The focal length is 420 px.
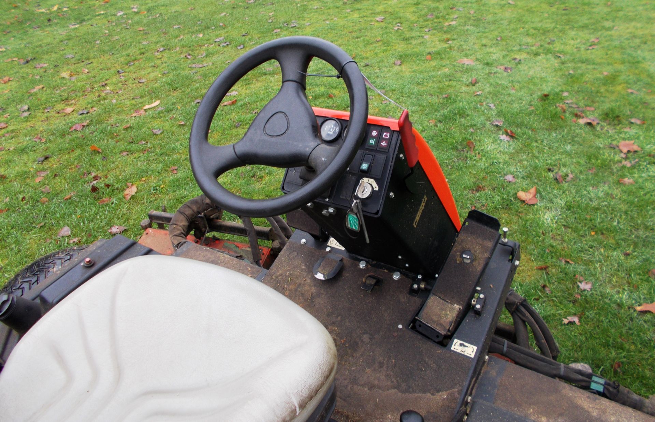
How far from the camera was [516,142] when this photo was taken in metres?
3.54

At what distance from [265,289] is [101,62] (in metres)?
5.99

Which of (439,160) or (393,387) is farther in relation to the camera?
(439,160)

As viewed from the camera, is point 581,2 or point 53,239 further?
point 581,2

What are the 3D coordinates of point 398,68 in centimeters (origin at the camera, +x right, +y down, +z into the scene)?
(80, -162, 481)

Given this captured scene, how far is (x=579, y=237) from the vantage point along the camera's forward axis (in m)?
2.75

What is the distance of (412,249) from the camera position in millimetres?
1591

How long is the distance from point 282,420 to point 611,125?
3.95 m

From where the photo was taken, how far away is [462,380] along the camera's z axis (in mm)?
1395

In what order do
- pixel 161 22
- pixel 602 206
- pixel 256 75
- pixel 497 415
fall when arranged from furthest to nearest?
pixel 161 22, pixel 256 75, pixel 602 206, pixel 497 415

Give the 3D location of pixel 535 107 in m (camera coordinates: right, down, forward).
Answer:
(1.92, -0.96, 3.91)

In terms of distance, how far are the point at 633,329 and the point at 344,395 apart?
1.76m

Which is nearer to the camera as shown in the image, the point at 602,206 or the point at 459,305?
the point at 459,305

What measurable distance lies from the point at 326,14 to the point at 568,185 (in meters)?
4.64

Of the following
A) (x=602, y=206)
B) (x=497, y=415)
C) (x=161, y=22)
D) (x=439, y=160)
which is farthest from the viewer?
(x=161, y=22)

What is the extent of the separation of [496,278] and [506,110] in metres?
2.71

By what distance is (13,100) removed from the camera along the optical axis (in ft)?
16.9

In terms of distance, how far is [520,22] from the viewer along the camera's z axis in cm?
548

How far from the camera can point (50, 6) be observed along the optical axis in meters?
8.46

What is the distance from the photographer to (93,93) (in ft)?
16.8

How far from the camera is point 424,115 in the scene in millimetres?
3973

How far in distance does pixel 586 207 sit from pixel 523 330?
145 centimetres

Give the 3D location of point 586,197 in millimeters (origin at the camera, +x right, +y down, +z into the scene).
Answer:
(1835, -94, 2996)
